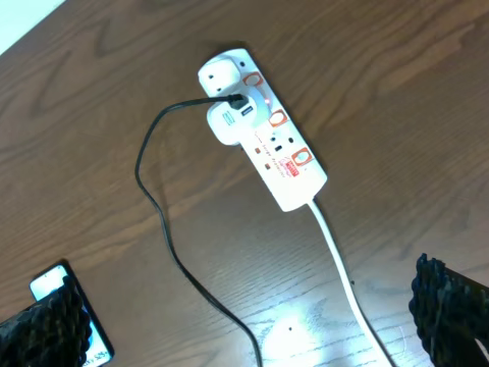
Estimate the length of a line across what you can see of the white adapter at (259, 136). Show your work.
Real size ≈ 20.2 cm
Edge pixels: (210, 60), (303, 204)
Apparent size = √((303 - 210)² + (204 - 60)²) = 171 px
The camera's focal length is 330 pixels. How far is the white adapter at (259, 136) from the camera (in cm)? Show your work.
Depth = focal length × real size / apparent size = 330 × 20.2 / 171 = 39.0 cm
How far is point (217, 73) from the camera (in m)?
0.39
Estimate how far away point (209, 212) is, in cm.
43.5
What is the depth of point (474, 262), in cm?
37.3
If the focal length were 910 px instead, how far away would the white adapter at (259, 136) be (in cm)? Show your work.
Depth = focal length × real size / apparent size = 910 × 20.2 / 171 = 107.5 cm
